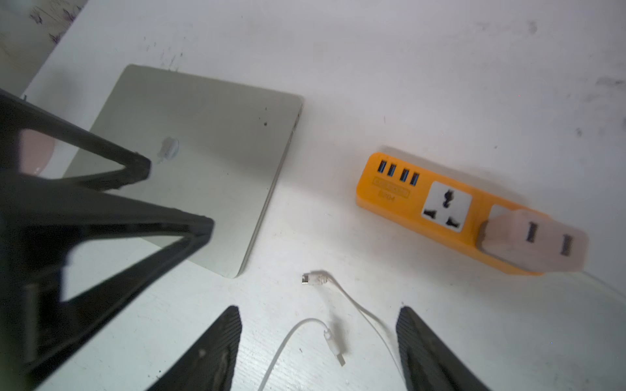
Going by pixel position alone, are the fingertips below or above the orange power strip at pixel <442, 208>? below
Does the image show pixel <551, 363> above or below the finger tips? below
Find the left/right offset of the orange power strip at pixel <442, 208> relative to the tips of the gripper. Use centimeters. 11.2 cm right
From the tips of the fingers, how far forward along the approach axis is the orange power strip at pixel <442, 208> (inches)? about 4.2 in
